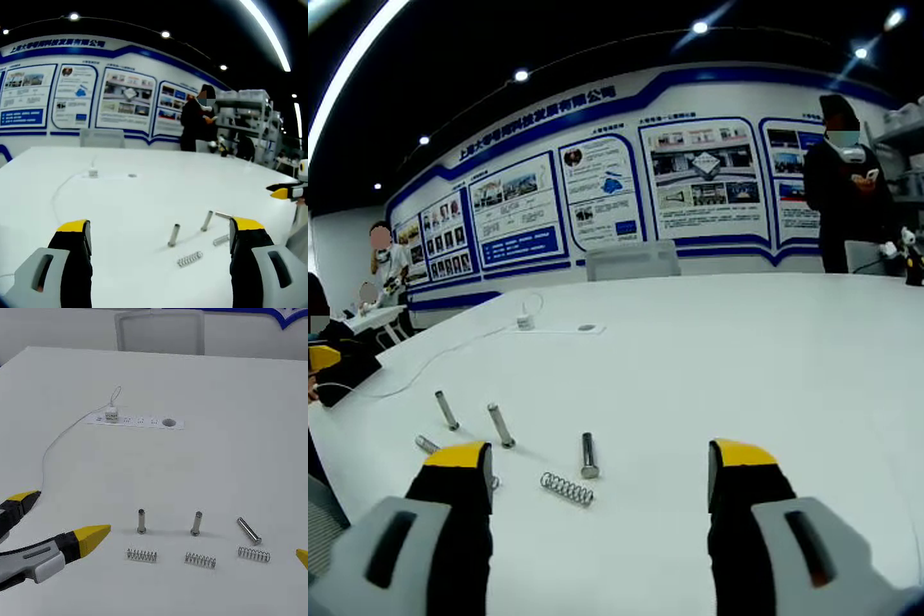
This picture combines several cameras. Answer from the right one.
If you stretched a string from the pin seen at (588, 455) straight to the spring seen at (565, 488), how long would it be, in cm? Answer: 4.1cm
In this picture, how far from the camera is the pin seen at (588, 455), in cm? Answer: 23.1cm
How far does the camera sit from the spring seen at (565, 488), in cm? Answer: 20.6cm
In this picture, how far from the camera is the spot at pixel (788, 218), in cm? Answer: 176.4cm
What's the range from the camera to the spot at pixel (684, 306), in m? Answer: 0.694m
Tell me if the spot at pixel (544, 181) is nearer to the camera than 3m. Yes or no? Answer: yes
